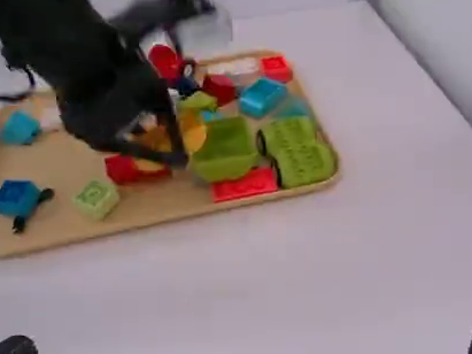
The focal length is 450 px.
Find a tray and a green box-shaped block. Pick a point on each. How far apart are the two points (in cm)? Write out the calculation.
Tray: pixel (59, 162), depth ~ 51.1 cm
Green box-shaped block: pixel (97, 199), depth ~ 43.9 cm
Offset across the image ~ 7.9 cm
Depth offset = 51.1 - 43.9 = 7.2 cm
Total distance = sqrt(offset across the image**2 + depth offset**2) = sqrt(7.9**2 + 7.2**2) = 10.7 cm
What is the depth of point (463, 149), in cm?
49.4
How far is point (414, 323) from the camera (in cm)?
36.2
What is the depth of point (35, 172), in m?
0.50
